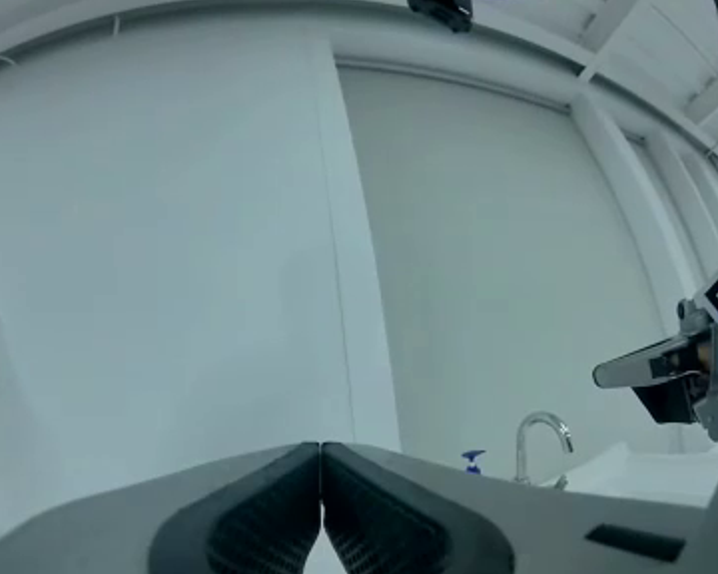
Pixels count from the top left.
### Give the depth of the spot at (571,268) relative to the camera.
It's roughly 44.2 inches from the lens.

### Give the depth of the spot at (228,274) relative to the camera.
It's roughly 25.1 inches from the lens.

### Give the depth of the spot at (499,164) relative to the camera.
It's roughly 48.3 inches from the lens.

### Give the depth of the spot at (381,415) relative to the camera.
It's roughly 23.8 inches from the lens.

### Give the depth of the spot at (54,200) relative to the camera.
It's roughly 23.3 inches from the lens.

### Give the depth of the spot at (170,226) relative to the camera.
It's roughly 25.4 inches from the lens.

